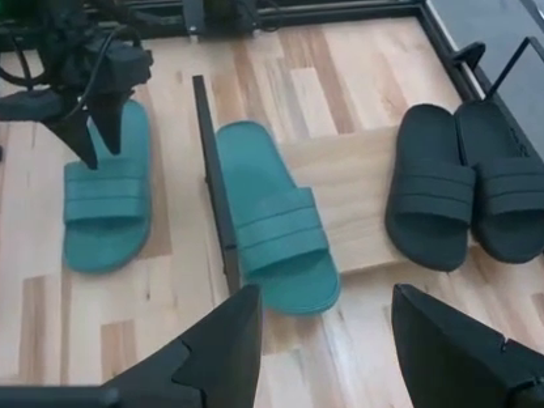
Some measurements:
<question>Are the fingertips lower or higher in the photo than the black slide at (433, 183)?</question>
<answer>Lower.</answer>
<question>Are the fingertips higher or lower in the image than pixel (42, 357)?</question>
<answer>Higher.</answer>
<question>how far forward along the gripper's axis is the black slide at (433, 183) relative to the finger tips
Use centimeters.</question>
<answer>38.8 cm.</answer>
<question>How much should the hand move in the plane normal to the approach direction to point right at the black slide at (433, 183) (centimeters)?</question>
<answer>15.9 cm to the right and 7.3 cm down.</answer>
